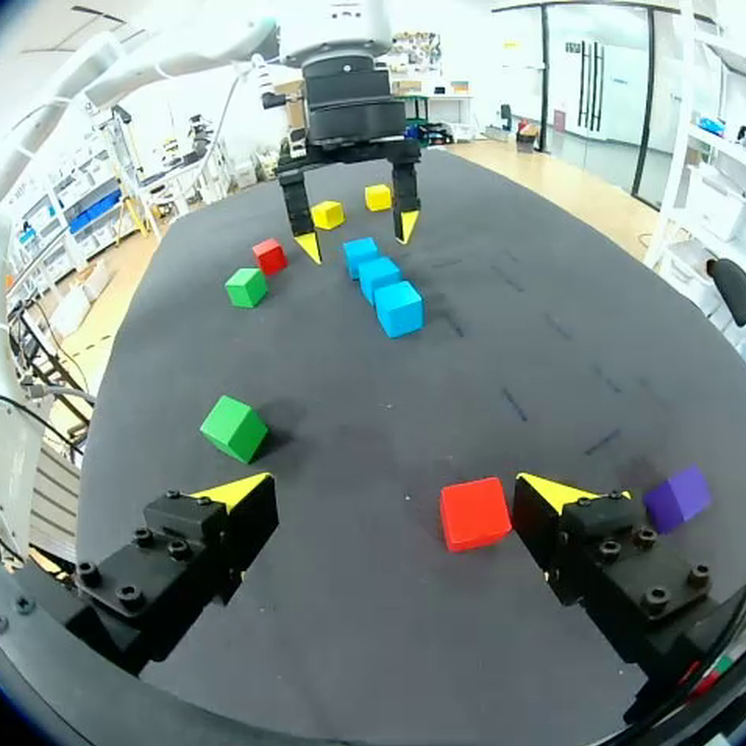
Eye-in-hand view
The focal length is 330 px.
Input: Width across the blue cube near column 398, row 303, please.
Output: Maybe 0.035 m.
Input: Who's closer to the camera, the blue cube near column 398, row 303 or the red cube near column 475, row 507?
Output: Looks like the red cube.
